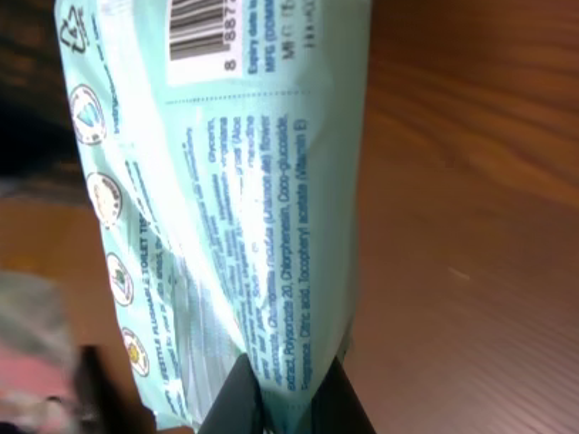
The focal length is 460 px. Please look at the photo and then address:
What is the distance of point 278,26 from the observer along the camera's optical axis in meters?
0.062

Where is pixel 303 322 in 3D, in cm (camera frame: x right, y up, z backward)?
(0.2, -1.5, -6.8)

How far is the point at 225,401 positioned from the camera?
7.5cm

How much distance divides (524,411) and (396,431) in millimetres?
74

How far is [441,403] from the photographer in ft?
0.790

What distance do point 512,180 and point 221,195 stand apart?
0.211 m

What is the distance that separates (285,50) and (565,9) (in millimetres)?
240

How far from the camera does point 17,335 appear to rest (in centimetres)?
95.6

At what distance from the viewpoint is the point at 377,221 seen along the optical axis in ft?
0.986

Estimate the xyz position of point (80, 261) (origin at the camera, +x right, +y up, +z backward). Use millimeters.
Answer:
(-361, -76, -789)

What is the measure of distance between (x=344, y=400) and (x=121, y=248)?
0.192 ft

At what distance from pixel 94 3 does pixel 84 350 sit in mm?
649

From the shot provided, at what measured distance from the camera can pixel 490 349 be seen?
0.228 meters

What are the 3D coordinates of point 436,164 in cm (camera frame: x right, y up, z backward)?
(8.7, 3.1, -27.6)

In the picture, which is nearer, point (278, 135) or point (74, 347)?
point (278, 135)

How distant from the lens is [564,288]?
20.9cm

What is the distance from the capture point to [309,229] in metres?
0.066

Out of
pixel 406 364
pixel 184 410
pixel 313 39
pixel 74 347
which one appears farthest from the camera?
pixel 74 347

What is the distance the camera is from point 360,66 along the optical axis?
6.7cm

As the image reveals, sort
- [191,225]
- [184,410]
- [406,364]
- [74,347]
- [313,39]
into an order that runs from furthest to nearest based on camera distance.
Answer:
[74,347]
[406,364]
[184,410]
[191,225]
[313,39]

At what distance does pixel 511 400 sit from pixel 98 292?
60.6cm

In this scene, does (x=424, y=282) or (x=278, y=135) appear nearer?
(x=278, y=135)

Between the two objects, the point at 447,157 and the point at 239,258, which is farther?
the point at 447,157
